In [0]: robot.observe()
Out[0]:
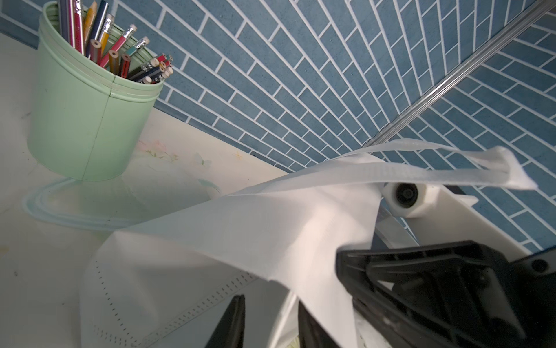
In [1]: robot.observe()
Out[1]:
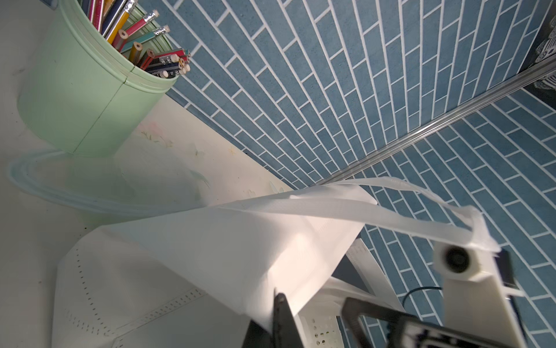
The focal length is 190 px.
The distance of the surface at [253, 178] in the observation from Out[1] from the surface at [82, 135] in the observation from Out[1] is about 424 millimeters.
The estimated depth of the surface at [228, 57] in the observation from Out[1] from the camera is 434 millimeters.
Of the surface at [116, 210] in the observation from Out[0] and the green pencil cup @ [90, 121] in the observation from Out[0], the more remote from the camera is the surface at [116, 210] in the observation from Out[0].
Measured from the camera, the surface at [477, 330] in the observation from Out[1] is 146 millimeters away.
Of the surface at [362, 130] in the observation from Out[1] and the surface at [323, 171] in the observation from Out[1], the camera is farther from the surface at [323, 171] in the observation from Out[1].
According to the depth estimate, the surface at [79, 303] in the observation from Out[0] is 194 millimeters from the camera.
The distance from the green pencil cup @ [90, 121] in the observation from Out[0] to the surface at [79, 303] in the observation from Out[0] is 176 millimeters.
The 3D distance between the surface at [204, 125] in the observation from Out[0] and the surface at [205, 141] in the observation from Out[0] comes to 64 millimeters.
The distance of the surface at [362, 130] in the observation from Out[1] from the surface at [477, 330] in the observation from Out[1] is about 669 millimeters.
